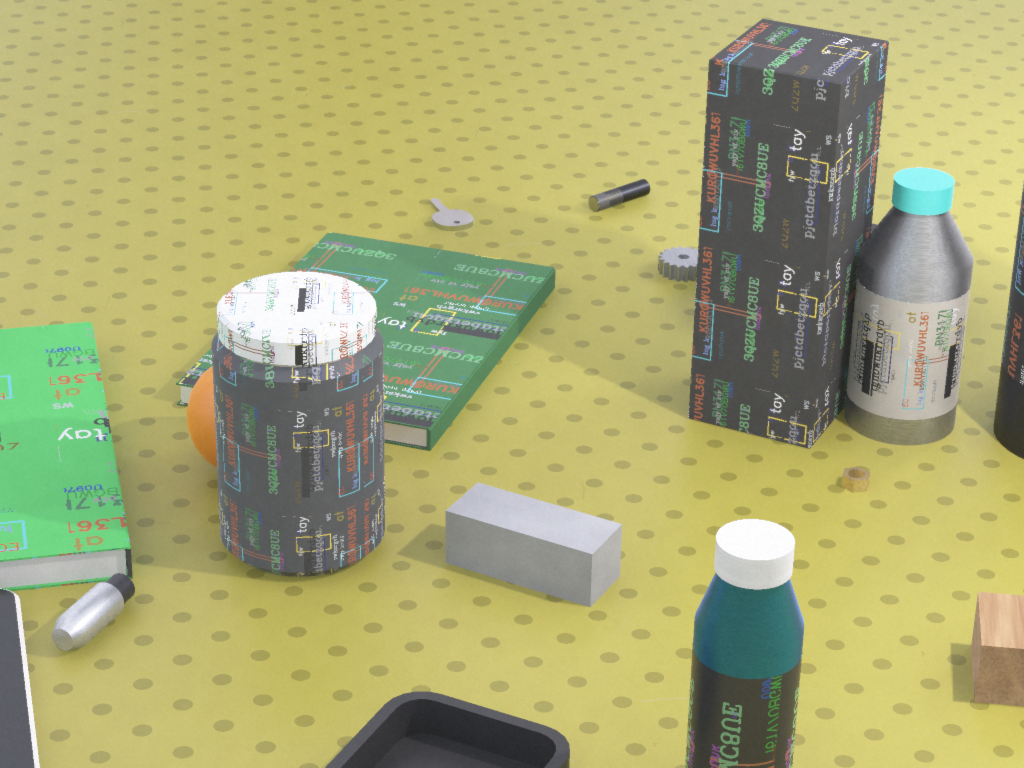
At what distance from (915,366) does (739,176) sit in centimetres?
13.5

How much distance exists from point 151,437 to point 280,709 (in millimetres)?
252

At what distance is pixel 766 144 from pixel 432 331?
0.238 metres

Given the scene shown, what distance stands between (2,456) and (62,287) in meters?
0.230

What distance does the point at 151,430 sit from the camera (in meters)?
1.247

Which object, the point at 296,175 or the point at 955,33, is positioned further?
the point at 955,33

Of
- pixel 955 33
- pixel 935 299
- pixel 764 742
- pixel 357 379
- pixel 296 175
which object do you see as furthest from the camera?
pixel 955 33

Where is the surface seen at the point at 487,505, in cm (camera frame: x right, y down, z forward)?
(-1.1, 5.7, 113.0)

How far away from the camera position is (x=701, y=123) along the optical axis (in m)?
1.641

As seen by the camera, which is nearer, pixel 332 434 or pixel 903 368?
pixel 332 434

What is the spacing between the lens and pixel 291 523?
110.5 cm

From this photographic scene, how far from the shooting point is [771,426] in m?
1.246

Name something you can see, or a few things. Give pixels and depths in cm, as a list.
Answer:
- jar (299, 423): 108.1 cm
- nut (855, 479): 120.1 cm

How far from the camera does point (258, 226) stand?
1.477 meters

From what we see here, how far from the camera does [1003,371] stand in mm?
1239

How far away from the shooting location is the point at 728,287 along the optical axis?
4.014ft

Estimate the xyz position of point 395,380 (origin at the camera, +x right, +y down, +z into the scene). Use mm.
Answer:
(-61, -2, 1273)

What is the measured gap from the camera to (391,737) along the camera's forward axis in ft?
3.285
